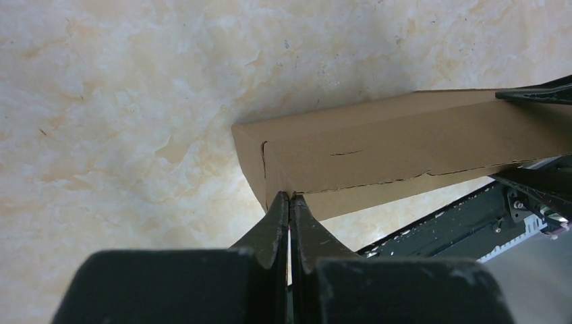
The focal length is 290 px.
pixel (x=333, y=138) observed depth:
0.19 m.
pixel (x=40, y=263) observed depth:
0.34 m.
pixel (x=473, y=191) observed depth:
0.47 m.
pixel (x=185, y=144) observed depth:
0.35 m.
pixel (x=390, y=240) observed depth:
0.45 m.
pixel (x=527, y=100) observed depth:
0.21 m.
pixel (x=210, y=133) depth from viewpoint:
0.36 m.
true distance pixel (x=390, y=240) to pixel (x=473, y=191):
0.16 m.
